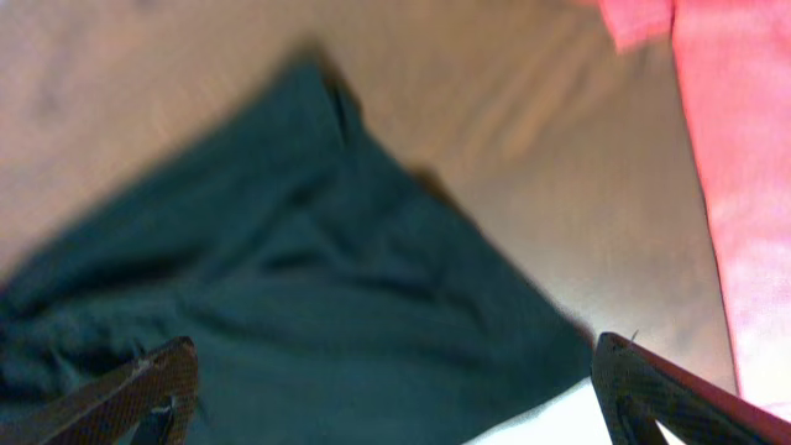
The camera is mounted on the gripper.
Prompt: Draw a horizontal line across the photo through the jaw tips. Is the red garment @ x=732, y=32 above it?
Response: Yes.

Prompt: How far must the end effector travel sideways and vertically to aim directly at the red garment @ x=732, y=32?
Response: Adjust 20.3 centimetres to the right and 7.5 centimetres up.

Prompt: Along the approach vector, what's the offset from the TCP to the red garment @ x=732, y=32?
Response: 19.4 centimetres.

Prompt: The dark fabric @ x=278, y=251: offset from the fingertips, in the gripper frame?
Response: The hand-frame displacement from the fingertips to the dark fabric @ x=278, y=251 is 9.4 centimetres to the left, 8.7 centimetres down and 21.5 centimetres forward.

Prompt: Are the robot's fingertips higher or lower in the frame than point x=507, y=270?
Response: The robot's fingertips are lower in the frame.

